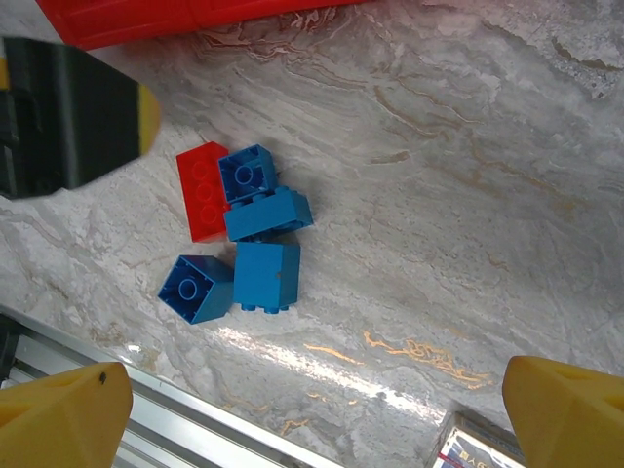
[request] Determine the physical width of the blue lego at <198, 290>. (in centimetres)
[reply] 4.6
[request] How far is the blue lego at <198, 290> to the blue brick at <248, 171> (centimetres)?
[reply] 8.4
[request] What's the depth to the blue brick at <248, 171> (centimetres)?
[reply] 25.5
